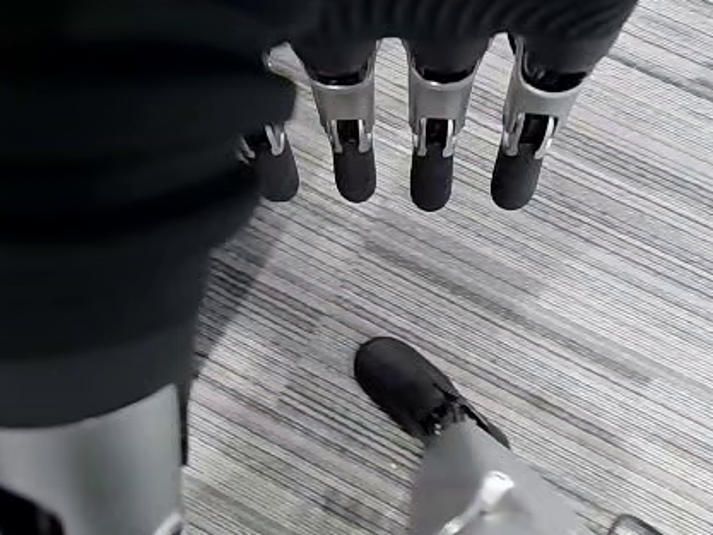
depth from camera for point 601,154
60.1 cm.
What distance separates point 619,423 from the camera?
52.0 cm.
In three-dimensional space, how far apart are point 601,154 and point 235,216?
61.7 cm.
How far back from the lens is point 113,380?
6.3 cm.
I want to know how far point 659,293 is from the camera.
55.4 cm.
